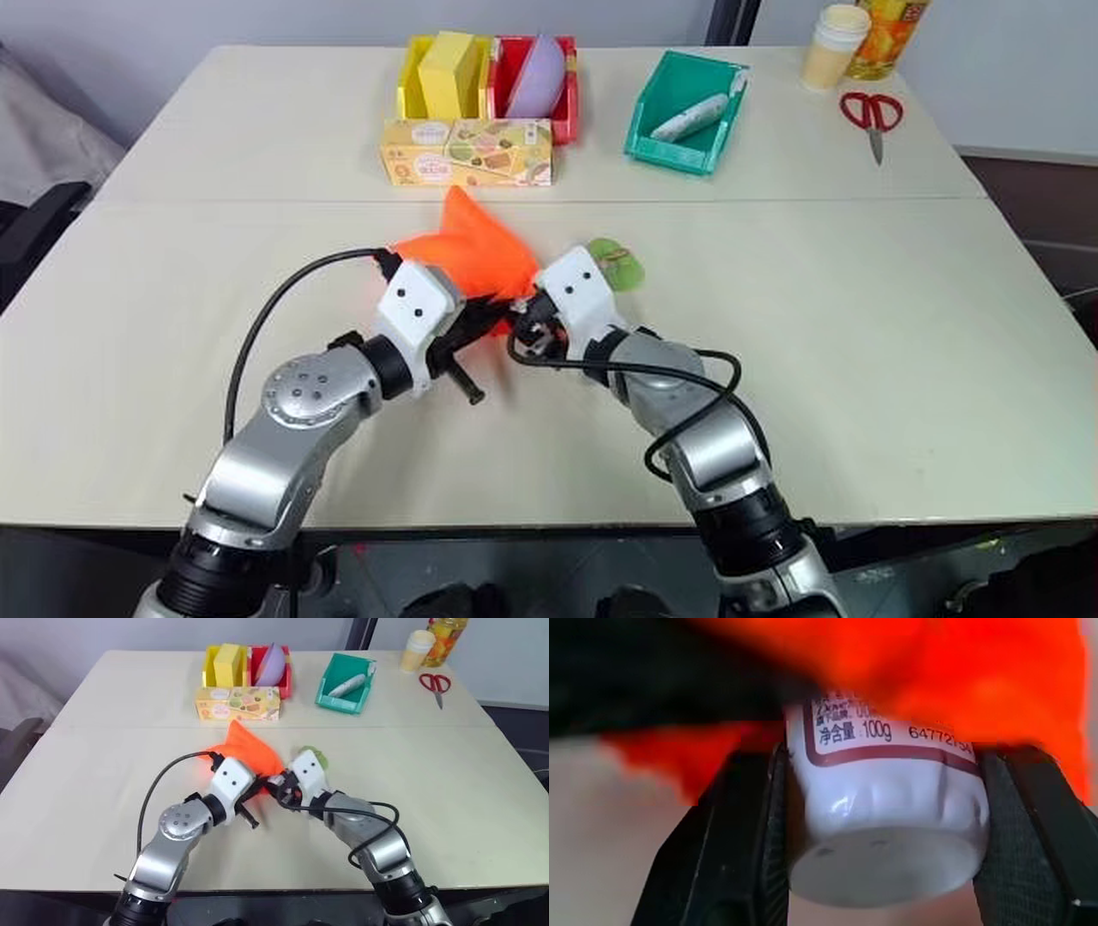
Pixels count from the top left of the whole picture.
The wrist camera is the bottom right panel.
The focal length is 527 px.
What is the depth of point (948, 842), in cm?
7.4
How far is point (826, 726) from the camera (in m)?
0.08
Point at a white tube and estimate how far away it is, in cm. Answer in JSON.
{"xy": [886, 808], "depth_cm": 6.9}
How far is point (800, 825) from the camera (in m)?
0.07
